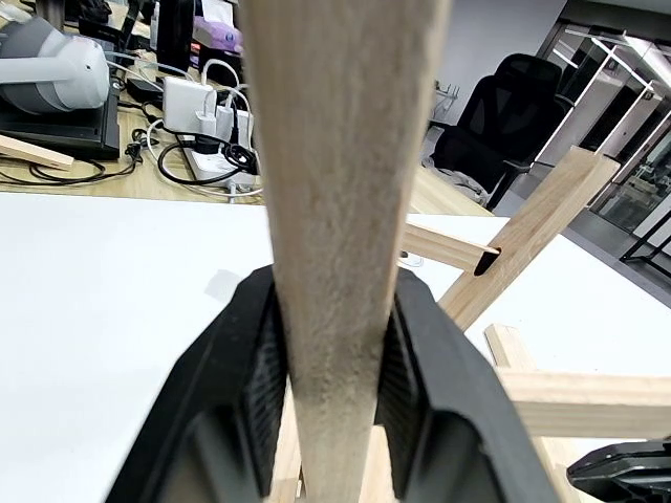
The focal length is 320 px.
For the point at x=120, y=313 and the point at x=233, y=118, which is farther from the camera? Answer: The point at x=233, y=118
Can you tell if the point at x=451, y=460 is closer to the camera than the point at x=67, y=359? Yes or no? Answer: Yes
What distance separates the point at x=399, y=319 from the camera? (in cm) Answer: Roughly 6.5 cm
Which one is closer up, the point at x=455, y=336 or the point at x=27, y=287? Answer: The point at x=455, y=336
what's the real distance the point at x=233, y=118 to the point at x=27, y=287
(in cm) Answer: Roughly 36.5 cm
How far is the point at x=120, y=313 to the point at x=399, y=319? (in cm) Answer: Roughly 26.4 cm
